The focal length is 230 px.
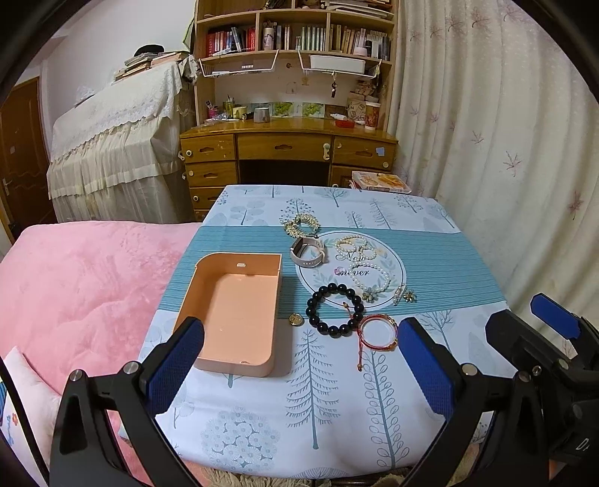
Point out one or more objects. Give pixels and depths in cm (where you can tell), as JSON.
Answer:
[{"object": "brooch", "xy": [404, 295], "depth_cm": 35.2}, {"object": "tree-print cloth", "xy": [300, 393], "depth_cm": 23.8}, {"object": "curtain", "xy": [505, 150]}, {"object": "pink bed", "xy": [75, 285]}, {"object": "empty peach box", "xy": [236, 311], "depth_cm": 32.4}, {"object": "black bead bracelet", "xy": [335, 309]}]

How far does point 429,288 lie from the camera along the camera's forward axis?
364mm

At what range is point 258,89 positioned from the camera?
1279 mm

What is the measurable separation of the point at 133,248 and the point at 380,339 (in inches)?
28.73

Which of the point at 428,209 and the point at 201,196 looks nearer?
the point at 428,209

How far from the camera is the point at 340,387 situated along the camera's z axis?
244 mm

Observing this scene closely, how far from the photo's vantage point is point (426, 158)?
0.869m

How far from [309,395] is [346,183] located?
1.122m

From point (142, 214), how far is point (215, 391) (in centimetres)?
141.9

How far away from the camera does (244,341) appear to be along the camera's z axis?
0.941 feet

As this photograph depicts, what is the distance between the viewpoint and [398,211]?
562 mm

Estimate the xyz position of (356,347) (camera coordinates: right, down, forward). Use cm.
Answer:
(7.9, 12.5, 28.6)

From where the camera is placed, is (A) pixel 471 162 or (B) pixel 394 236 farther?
(A) pixel 471 162

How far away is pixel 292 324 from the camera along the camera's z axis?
1.017 feet

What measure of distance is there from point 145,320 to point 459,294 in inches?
26.22

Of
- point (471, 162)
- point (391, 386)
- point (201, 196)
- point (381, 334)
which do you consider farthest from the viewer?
point (201, 196)

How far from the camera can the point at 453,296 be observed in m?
0.349

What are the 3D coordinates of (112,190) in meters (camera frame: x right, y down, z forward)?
(-1.203, -0.413, 1.085)
